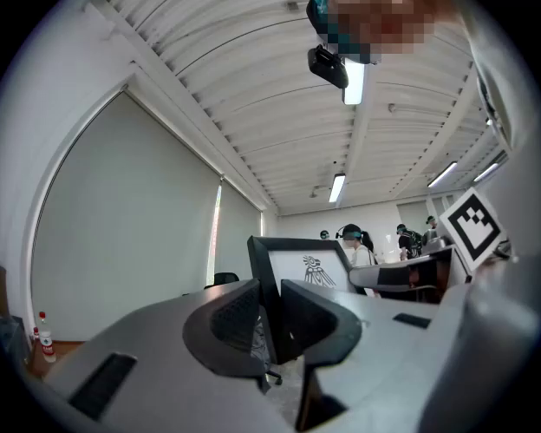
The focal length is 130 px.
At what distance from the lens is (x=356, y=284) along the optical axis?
0.138 metres

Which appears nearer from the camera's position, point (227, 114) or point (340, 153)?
point (227, 114)

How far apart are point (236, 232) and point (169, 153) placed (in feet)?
5.473

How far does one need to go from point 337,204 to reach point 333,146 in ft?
7.842

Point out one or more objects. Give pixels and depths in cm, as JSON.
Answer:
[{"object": "slatted white ceiling", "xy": [252, 97], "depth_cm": 125.5}]

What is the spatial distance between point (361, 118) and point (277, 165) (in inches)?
64.56

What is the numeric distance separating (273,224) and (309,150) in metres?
2.555

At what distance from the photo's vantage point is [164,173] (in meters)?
1.142

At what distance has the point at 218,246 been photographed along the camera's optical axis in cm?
187.2

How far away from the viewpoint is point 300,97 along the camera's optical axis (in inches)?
49.72

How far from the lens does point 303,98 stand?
1271 millimetres

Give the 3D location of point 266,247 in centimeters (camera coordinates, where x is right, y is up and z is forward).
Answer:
(-0.4, -3.1, 12.7)

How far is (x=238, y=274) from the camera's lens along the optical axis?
225.2 cm

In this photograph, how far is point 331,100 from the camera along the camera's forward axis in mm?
1252

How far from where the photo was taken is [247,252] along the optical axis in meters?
2.702

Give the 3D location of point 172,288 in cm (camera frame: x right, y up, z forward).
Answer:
(-100.8, -74.7, 107.5)

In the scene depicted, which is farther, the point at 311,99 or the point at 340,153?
the point at 340,153

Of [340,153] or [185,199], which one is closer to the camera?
[185,199]
